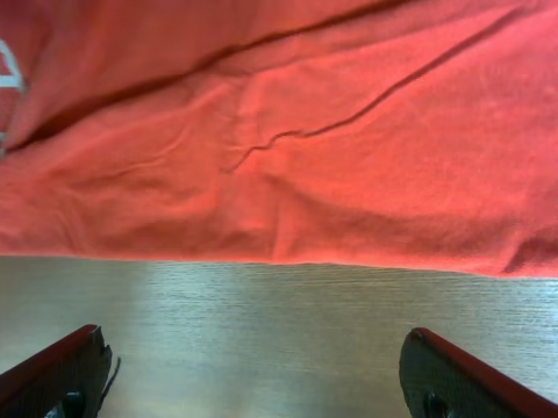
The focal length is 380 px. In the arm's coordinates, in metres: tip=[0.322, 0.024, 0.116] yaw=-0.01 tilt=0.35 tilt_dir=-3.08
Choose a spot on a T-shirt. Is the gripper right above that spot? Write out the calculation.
T-shirt: at (369, 132)
Going straight down, the gripper lands at: (336, 175)
Error right in the picture ≈ 0.014 m
Error up in the picture ≈ 0.025 m
Picture right, in the arm's axes = (cos(yaw), sin(yaw)) = (cos(-0.01), sin(-0.01)) = (1.000, -0.010)
Picture up, in the arm's axes = (-sin(yaw), cos(yaw)) = (0.010, 1.000)
Move = error right · picture right + error up · picture up = 0.014 · (1.000, -0.010) + 0.025 · (0.010, 1.000) = (0.014, 0.025) m
New position = tip + move = (0.322, 0.024) + (0.014, 0.025) = (0.336, 0.049) m
Distance to move = √(0.014² + 0.025²) = 0.029 m
Lined up (within 0.02 m)? 0.029 ≥ 0.02, so no
